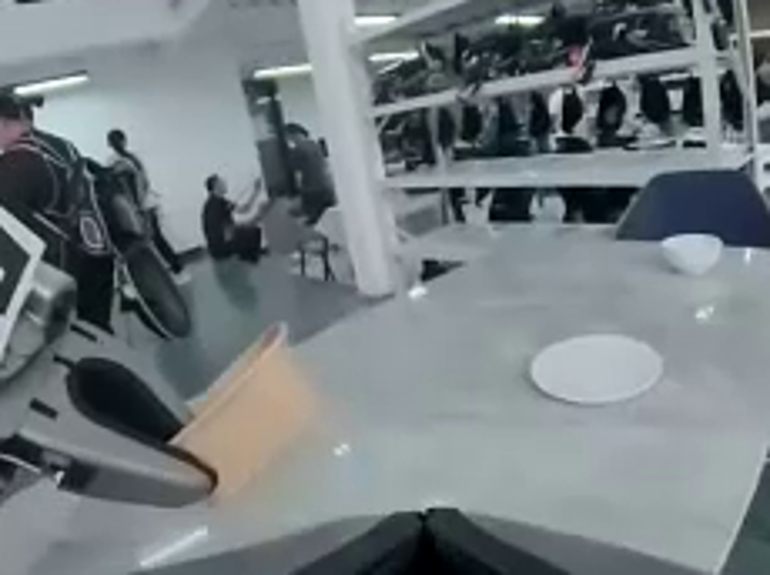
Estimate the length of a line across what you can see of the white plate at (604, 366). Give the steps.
Actual size ≈ 15.6 cm
Opposite edges: (530, 369), (661, 369)
Size in the image = 661 − 530 = 131 px
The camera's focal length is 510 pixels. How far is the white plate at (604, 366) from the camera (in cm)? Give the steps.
Distance = focal length × actual size / size in the image = 510 × 15.6 / 131 = 60.7 cm
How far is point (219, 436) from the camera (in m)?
0.247
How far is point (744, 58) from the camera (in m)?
1.797
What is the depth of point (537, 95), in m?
2.730
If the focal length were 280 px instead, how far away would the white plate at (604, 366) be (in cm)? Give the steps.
Distance = focal length × actual size / size in the image = 280 × 15.6 / 131 = 33.3 cm
